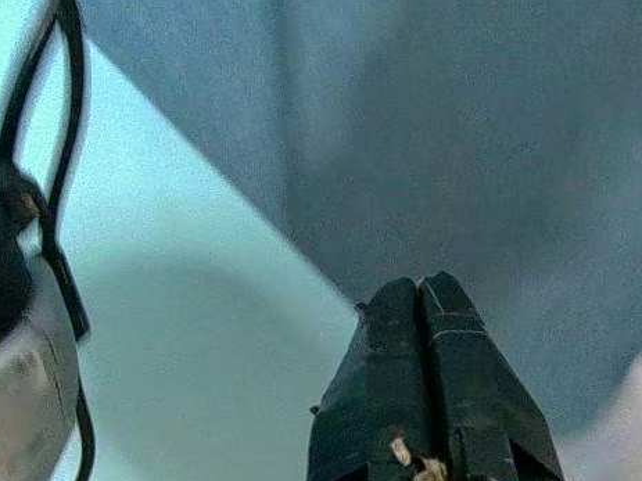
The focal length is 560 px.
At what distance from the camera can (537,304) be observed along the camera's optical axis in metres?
0.213

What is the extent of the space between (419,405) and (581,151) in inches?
5.96

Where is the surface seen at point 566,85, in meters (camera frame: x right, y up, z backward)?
(0.081, 0.052, -0.180)

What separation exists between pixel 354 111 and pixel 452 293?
124 millimetres

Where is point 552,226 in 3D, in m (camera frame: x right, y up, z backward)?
(0.085, 0.005, -0.200)

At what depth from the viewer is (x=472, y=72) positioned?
0.599 feet

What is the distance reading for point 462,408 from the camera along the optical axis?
2.59 inches

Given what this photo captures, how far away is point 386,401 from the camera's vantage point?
70mm

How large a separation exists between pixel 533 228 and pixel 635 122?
49 millimetres

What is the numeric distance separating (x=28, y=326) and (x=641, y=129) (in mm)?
203

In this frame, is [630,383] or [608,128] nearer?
[608,128]

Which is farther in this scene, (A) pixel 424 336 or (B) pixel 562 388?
(B) pixel 562 388

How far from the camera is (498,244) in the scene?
0.205 metres

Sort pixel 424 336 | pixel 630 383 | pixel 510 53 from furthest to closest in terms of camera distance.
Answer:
1. pixel 630 383
2. pixel 510 53
3. pixel 424 336

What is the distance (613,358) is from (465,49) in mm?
137

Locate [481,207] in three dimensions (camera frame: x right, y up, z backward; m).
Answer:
(0.058, 0.012, -0.200)

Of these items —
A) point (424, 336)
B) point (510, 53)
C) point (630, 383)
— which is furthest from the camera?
point (630, 383)

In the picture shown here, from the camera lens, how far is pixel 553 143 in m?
0.188

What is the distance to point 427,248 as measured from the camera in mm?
212

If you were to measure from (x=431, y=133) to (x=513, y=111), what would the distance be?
0.093 feet

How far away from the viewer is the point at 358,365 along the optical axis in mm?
78

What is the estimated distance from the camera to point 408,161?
198mm

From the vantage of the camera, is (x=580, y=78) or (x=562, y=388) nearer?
(x=580, y=78)
